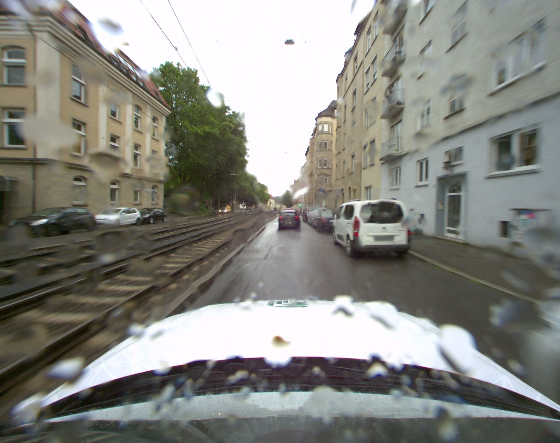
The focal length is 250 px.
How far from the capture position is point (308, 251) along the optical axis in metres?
8.67

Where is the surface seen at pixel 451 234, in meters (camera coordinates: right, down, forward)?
(7.25, 0.52, 10.33)

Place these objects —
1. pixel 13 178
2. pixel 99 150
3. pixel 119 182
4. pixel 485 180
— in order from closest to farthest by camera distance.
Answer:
pixel 485 180 → pixel 13 178 → pixel 99 150 → pixel 119 182

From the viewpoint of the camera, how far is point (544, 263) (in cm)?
592

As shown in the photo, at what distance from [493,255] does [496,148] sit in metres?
3.91

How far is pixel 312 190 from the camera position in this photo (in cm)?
5946

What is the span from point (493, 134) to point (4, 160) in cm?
2710

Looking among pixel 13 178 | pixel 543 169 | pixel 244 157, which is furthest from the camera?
pixel 244 157

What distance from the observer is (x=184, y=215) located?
37.3 m

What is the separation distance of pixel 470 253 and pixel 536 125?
389cm

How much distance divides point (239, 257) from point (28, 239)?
35.8 ft

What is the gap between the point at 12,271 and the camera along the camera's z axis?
6073mm

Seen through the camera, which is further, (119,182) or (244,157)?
(244,157)

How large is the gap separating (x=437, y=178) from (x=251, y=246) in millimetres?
8615

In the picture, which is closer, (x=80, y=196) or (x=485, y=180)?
(x=485, y=180)

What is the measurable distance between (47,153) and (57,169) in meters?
1.21

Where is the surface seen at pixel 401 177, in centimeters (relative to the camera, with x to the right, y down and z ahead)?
(710, -257, 1409)

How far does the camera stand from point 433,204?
36.5ft

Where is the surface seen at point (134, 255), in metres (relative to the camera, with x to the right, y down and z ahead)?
(-4.34, 0.97, 7.54)

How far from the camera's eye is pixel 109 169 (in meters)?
23.0

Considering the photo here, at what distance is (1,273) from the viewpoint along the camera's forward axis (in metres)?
5.79

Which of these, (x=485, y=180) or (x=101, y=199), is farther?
(x=101, y=199)

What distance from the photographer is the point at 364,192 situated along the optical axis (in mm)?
20958
